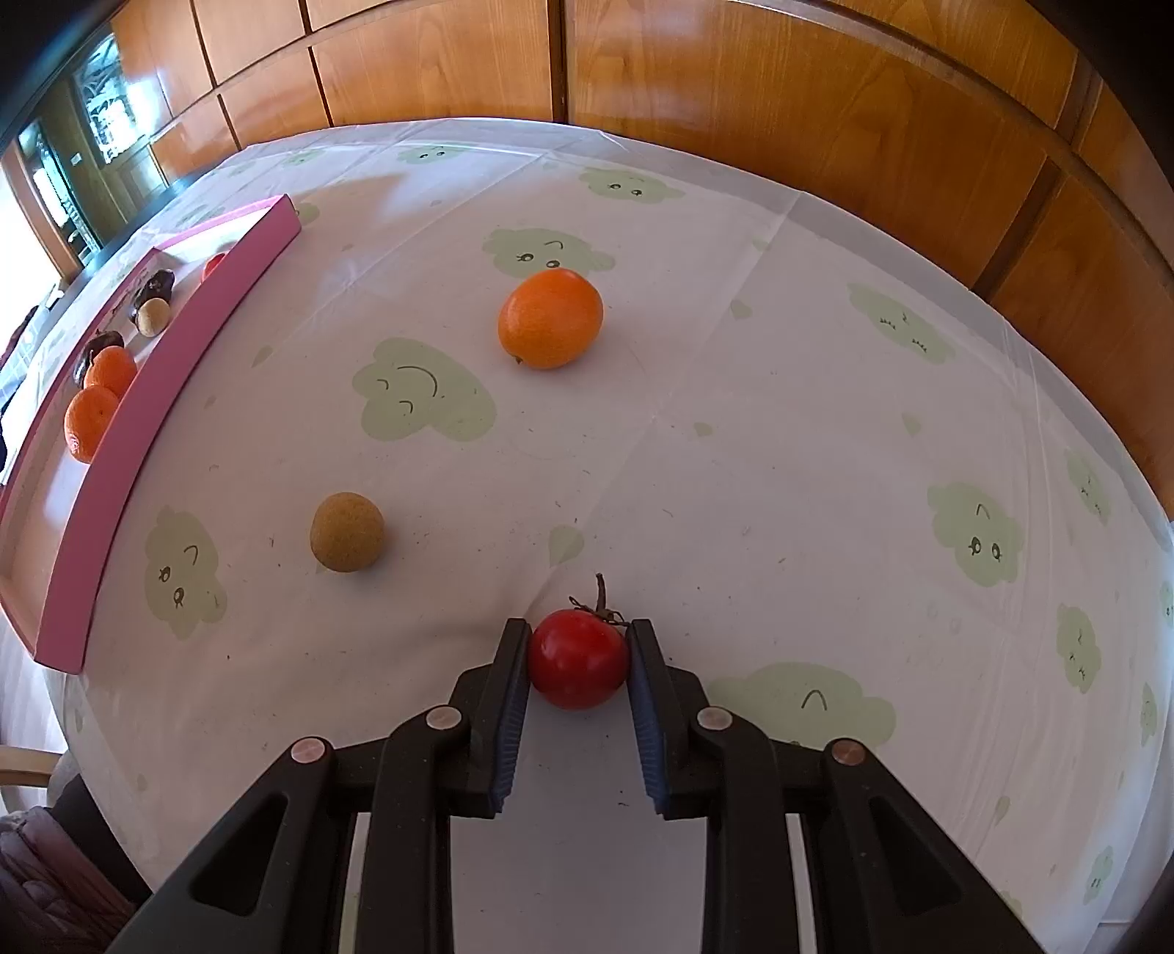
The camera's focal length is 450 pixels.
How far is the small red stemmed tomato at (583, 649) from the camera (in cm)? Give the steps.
True size ≈ 2.6 cm
Edge pixels: (553, 612), (617, 691)
Size in the image = √((617 − 553)² + (691 − 612)²) = 102 px
Depth = focal length × true size / size in the image = 450 × 2.6 / 102 = 11.5 cm
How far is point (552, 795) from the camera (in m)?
0.11
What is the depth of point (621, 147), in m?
0.25
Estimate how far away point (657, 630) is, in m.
0.13
